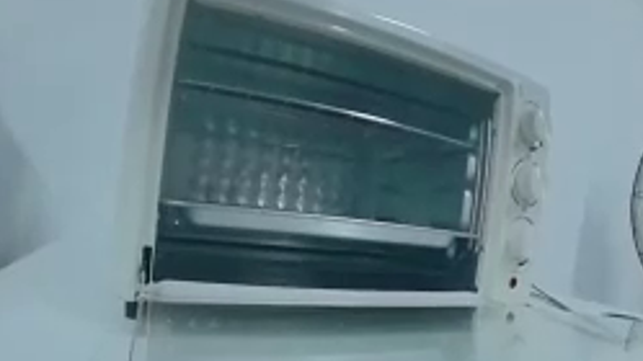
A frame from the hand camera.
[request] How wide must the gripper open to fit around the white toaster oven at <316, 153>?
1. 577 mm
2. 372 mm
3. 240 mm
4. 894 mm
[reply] 3.
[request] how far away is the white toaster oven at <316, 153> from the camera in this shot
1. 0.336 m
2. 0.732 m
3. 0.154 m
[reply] 1.
